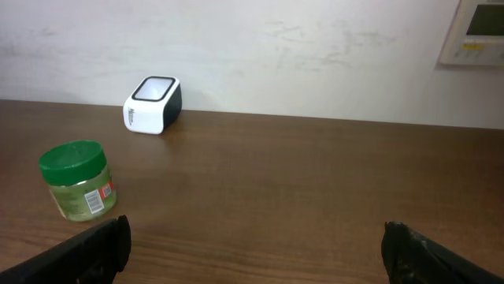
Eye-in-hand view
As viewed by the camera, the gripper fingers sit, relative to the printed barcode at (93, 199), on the right.
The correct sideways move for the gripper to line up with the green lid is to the left.
